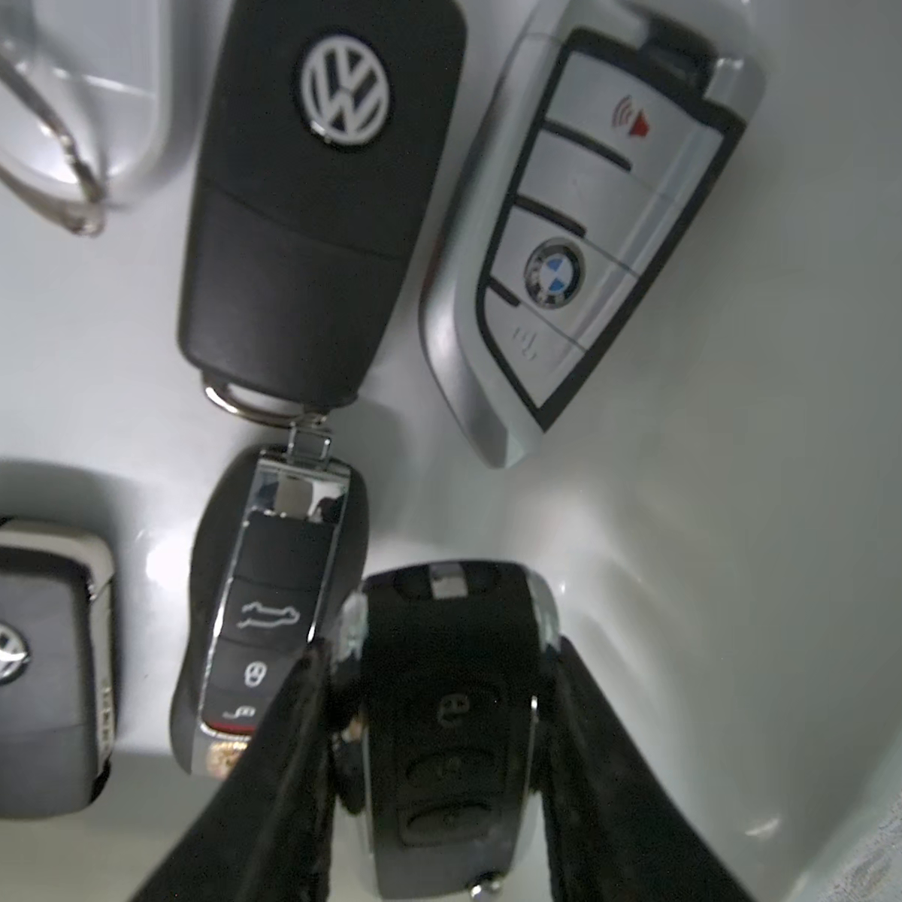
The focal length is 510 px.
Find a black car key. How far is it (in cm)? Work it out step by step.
Location: (337, 77)
Edges: (198, 169), (421, 218)
Size in the image = √((421 - 198)² + (218 - 169)²) = 228 px
Physical size ≈ 3.4 cm
Distance from the camera = focal length × physical size / size in the image = 510 × 3.4 / 228 = 7.6 cm
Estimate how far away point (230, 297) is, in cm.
7.9
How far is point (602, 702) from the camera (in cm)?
7.9
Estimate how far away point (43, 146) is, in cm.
8.2
